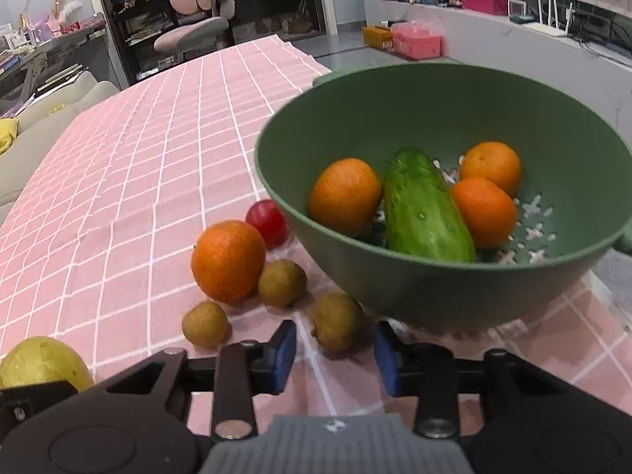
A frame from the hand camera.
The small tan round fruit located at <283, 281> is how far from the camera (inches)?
Around 7.1 in.
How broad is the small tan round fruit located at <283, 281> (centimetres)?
Looks like 2.6 cm.
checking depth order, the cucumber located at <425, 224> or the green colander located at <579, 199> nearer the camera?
The cucumber, I think.
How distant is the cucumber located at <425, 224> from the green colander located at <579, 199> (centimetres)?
Estimated: 12.3 cm.
